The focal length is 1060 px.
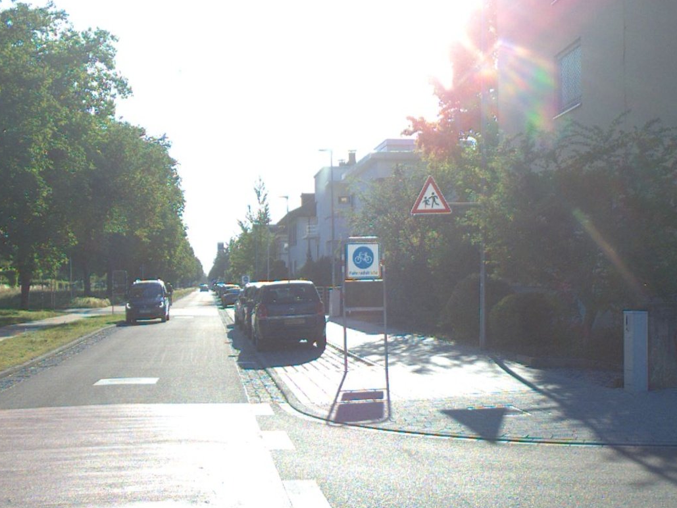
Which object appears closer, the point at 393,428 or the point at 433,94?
the point at 393,428

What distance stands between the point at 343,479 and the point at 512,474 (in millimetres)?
1375

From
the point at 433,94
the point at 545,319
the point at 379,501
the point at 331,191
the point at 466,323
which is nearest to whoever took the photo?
the point at 379,501

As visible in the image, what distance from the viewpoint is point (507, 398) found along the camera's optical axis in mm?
13505

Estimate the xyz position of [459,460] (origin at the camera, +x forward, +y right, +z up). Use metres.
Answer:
(9.33, 1.07, -1.74)

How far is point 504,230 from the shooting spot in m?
19.1

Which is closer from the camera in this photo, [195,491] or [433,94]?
[195,491]

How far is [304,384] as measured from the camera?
16963 mm

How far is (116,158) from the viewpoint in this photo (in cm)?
5486

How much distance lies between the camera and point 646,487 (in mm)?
7754

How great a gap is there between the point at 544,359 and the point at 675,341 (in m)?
5.03

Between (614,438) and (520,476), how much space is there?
7.70ft

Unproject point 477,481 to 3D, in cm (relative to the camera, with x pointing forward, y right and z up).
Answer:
(821, 108, -168)

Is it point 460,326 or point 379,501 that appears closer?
point 379,501

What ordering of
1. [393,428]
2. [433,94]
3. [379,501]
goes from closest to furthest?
[379,501], [393,428], [433,94]

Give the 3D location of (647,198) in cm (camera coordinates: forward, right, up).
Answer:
(2166, 634, 108)

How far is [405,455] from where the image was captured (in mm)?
9509

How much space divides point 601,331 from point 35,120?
969 inches

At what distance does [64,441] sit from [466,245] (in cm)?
2233

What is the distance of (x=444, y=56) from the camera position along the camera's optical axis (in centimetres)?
4838

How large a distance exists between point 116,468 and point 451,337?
54.6 feet

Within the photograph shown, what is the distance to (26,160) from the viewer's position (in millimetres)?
38320

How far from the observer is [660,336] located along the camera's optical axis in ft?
44.1
